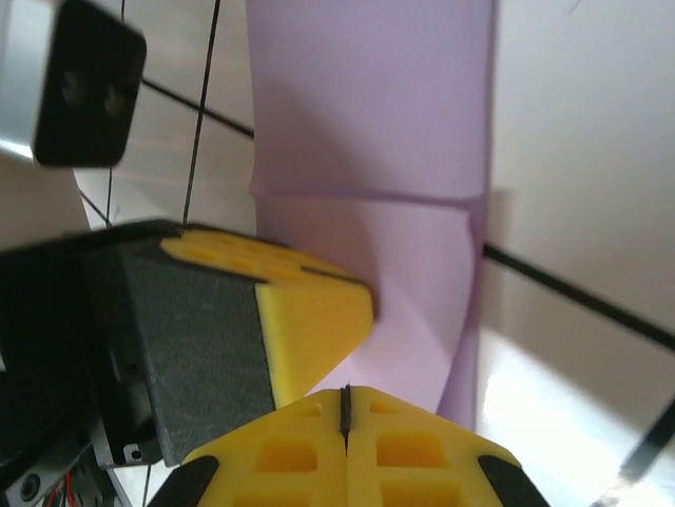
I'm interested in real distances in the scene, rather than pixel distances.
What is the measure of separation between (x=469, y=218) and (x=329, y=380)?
81mm

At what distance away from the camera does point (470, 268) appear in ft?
0.373

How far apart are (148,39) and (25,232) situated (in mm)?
156

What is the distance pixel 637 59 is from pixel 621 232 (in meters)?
0.035

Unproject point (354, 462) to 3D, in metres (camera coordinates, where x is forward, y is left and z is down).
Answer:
(0.062, -0.003, 0.030)

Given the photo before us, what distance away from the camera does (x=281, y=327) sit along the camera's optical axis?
10.4cm

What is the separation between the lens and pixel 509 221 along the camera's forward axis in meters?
0.105

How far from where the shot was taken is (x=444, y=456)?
0.210 ft

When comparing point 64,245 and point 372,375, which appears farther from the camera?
point 372,375

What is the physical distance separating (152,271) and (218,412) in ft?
0.131

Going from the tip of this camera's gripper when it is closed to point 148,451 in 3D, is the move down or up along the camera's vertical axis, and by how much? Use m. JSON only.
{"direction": "down", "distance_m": 0.020}

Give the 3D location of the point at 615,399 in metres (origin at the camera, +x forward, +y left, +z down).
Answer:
(0.094, -0.063, 0.032)

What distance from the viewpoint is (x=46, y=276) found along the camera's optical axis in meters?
0.099

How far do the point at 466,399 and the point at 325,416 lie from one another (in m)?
0.059

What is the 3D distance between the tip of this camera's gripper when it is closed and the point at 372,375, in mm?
50

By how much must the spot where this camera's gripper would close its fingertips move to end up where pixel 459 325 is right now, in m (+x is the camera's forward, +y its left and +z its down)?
(0.025, -0.033, -0.015)

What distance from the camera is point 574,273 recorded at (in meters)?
0.097

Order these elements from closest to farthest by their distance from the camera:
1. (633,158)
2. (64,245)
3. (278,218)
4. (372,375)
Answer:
1. (633,158)
2. (64,245)
3. (372,375)
4. (278,218)

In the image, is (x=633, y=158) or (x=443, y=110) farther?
(x=443, y=110)

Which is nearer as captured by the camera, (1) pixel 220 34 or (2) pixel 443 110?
(2) pixel 443 110

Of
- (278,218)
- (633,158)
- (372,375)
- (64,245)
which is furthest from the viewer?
(278,218)

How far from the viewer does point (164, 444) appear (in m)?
0.110

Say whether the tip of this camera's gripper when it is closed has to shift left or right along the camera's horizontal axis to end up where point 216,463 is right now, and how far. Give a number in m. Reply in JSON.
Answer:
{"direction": "left", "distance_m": 0.020}

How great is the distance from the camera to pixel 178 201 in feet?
0.715

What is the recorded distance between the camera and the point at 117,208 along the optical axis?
0.900 feet

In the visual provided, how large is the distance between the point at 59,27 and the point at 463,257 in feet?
0.375

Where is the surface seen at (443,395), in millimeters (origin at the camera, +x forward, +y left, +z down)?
(124, -32, 41)
